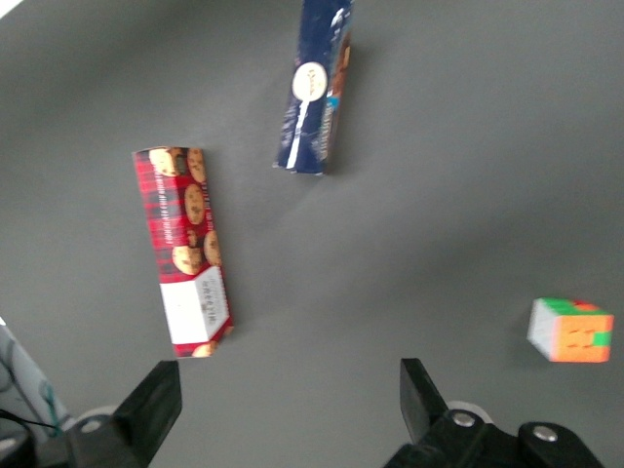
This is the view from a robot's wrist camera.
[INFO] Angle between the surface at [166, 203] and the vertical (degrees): 88
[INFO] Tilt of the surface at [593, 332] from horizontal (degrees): 2
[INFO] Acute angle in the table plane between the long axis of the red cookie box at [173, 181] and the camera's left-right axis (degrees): 82
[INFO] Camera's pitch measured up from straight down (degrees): 11
